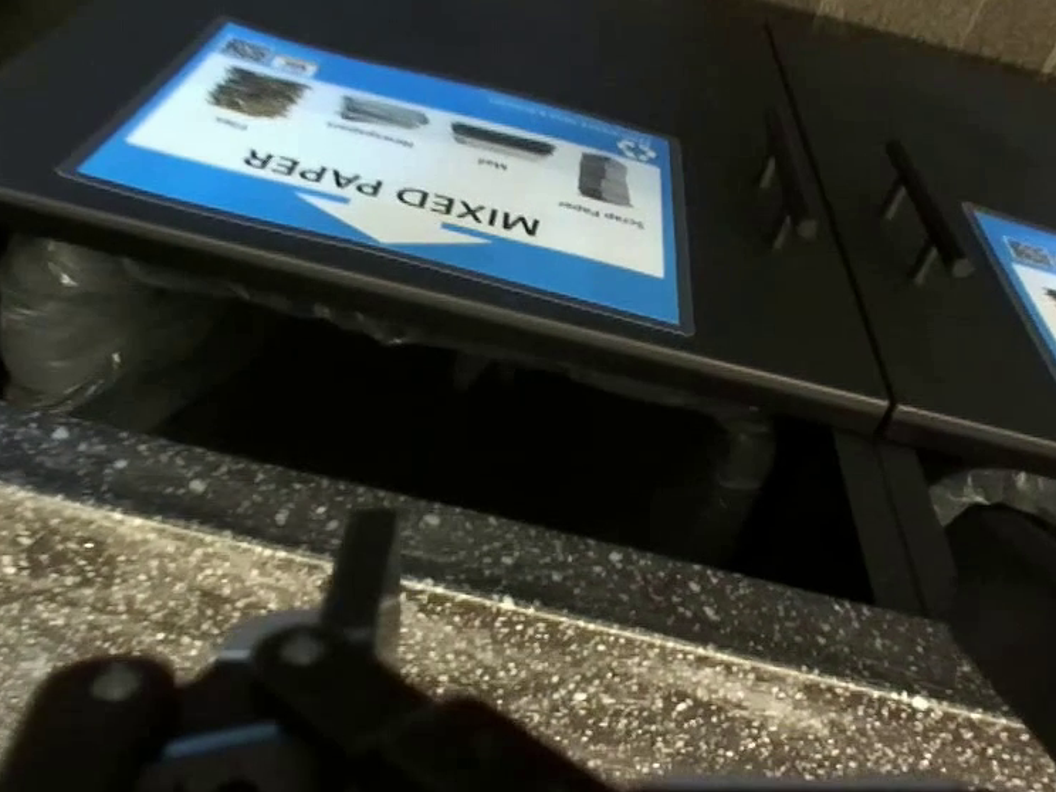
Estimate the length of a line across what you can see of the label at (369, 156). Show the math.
Physical span ≈ 28.5 cm
Endpoints: (146, 99), (682, 237)
Span in the image = √((682 - 146)² + (237 - 99)²) = 553 px
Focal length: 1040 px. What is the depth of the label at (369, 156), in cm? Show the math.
Distance from the camera = focal length · physical span / span in the image = 1040 · 28.5 / 553 = 53.6 cm
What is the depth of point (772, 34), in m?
0.869
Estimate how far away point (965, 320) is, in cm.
53.2
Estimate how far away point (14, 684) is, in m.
0.354
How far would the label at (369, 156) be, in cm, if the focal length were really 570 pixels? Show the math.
Distance from the camera = focal length · physical span / span in the image = 570 · 28.5 / 553 = 29.4 cm
